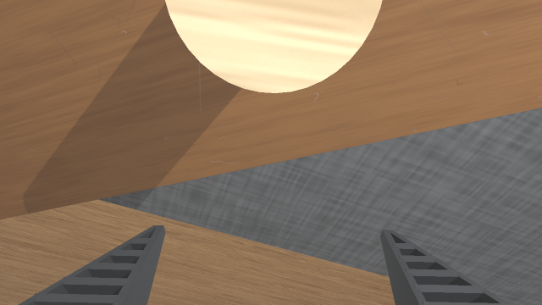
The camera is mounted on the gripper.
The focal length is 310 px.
What is the distance between the camera and the spot at pixel <196, 123>? No need to be exact. Don't use digits.
Answer:
Nineteen centimetres
Is it the spot at pixel <118, 229> or the spot at pixel <4, 265> that's farther from the camera?
Answer:
The spot at pixel <4, 265>
How much deeper does the spot at pixel <469, 127> sit in the image than the spot at pixel <435, 41>? No need to be exact. Don't use digits.
Answer:
Three centimetres
If I'm looking through this camera, how far away is the spot at pixel <367, 138>? No need to be exact. Don't use digits.
Answer:
Nineteen centimetres
Quick one: depth of the spot at pixel <365, 109>? No need to be exact. Don't use digits.
Answer:
Eighteen centimetres
